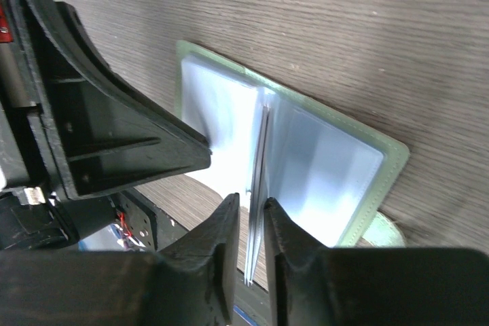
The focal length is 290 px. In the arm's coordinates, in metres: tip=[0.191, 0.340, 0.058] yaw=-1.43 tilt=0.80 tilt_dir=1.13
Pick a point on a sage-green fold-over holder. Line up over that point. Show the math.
Sage-green fold-over holder: pixel (309, 159)
Spot straight below the gripper: (295, 173)
Gap right in the picture ≈ 0.008 m
Gap up in the picture ≈ 0.011 m
Picture right, in the arm's axes = (cos(yaw), sin(yaw)) = (cos(-1.43), sin(-1.43)) = (0.140, -0.990)
Picture up, in the arm's axes = (-sin(yaw), cos(yaw)) = (0.990, 0.140)
Move = gap right × picture right + gap up × picture up = 0.008 × (0.140, -0.990) + 0.011 × (0.990, 0.140) = (0.012, -0.006) m
Goal = tip + move = (0.191, 0.340) + (0.012, -0.006) = (0.203, 0.334) m
Distance to move = √(0.012² + (-0.006)²) = 0.013 m
Already lined up (within 0.02 m)? 0.013 < 0.02, so yes
